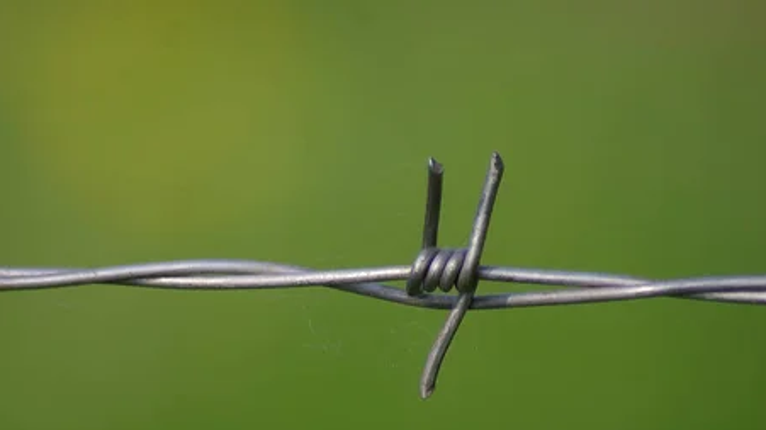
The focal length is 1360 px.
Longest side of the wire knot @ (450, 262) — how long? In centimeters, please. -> Roughly 3.8 centimeters
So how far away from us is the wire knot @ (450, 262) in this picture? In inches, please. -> Roughly 8.1 inches
